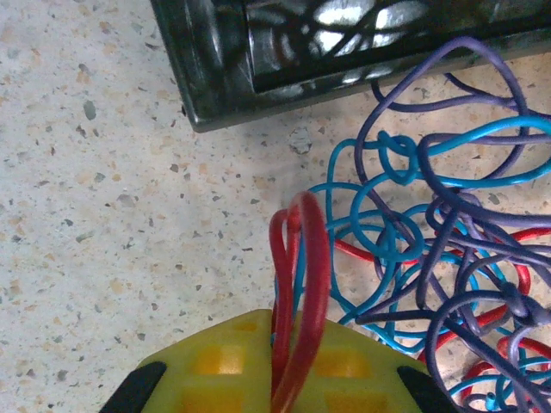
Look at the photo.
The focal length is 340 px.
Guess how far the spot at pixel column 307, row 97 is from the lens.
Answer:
roughly 7.6 centimeters
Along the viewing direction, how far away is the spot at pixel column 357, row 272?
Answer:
roughly 11.0 centimeters
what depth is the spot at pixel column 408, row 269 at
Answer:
roughly 10.4 centimeters
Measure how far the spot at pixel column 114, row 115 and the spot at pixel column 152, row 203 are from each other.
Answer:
roughly 2.8 centimeters
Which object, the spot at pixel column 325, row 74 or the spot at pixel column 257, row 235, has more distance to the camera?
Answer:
the spot at pixel column 257, row 235
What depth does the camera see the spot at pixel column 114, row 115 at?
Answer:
roughly 9.9 centimeters
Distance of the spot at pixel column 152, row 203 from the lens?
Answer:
roughly 10.1 centimeters
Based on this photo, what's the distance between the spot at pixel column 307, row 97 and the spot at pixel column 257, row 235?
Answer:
roughly 4.6 centimeters
